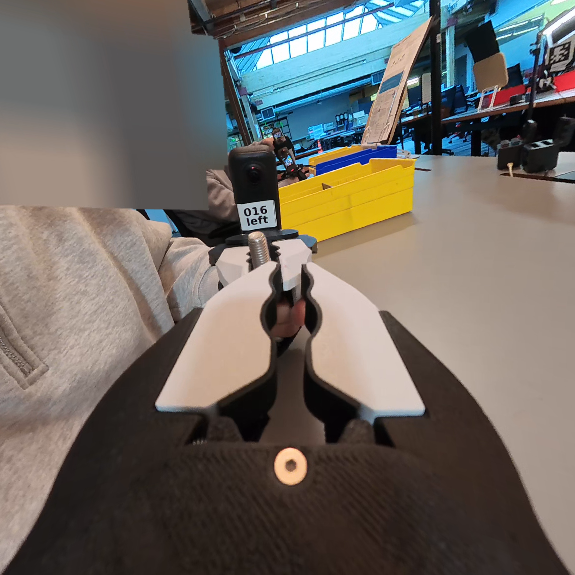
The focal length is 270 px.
Question: How far does the camera sit from the surface at (233,328)?
A. 38 mm B. 25 mm C. 58 mm D. 87 mm
Answer: D. 87 mm

Question: Tell me: the surface at (428,158) or the surface at (260,332), which is nearer the camera?
A. the surface at (428,158) B. the surface at (260,332)
Answer: B. the surface at (260,332)

Question: what is distance between the surface at (428,158) and the surface at (303,526)
A. 818 mm B. 1320 mm
Answer: B. 1320 mm

Question: Does the surface at (303,526) or the surface at (339,395) sit farther from the camera?
A. the surface at (339,395) B. the surface at (303,526)
Answer: A. the surface at (339,395)

